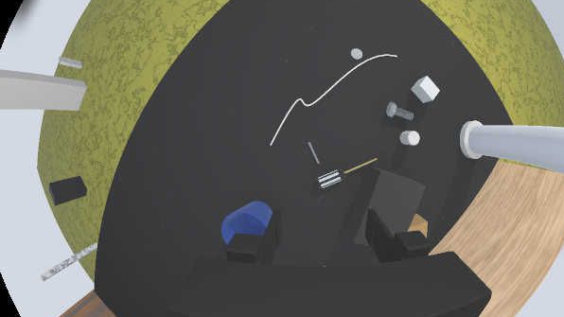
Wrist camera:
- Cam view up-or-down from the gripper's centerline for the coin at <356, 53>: up
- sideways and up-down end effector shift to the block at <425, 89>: 8 inches to the right, 6 inches up
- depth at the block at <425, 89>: 13 inches
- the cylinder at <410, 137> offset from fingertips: 7 inches to the right, 2 inches up, 9 inches forward
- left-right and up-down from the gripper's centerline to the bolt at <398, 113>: 6 inches to the right, 4 inches up
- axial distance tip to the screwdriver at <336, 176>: 9 inches
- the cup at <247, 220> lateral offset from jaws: 5 inches to the left
